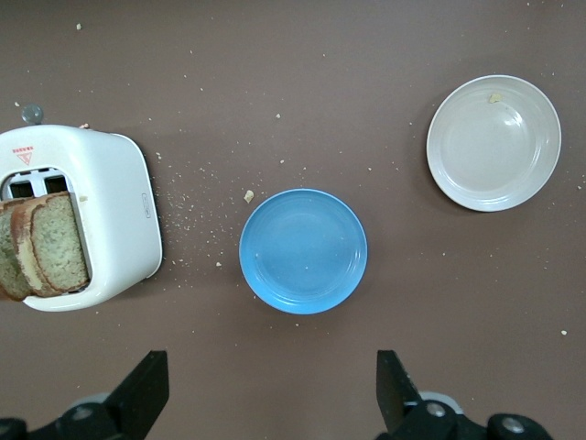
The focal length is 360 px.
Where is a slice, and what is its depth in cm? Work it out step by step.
Position in the image: (43, 228)
Edges: (36, 198), (59, 293)
Size in the image = √((59 - 36)² + (293 - 198)²) = 98 px
Real size ≈ 10.4 cm
Distance from the camera = focal length × real size / size in the image = 360 × 10.4 / 98 = 38.2 cm
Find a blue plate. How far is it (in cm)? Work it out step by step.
Position in the image: (304, 238)
Edges: (240, 251), (366, 251)
Size in the image = 366 - 240 = 126 px
Real size ≈ 19.7 cm
Distance from the camera = focal length × real size / size in the image = 360 × 19.7 / 126 = 56.3 cm
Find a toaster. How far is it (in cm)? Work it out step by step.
Position in the image: (101, 167)
Edges: (60, 126), (100, 302)
Size in the image = √((100 - 60)² + (302 - 126)²) = 180 px
Real size ≈ 21.2 cm
Distance from the camera = focal length × real size / size in the image = 360 × 21.2 / 180 = 42.4 cm
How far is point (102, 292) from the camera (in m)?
0.43
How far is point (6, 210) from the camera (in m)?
0.38
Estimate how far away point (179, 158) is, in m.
0.56
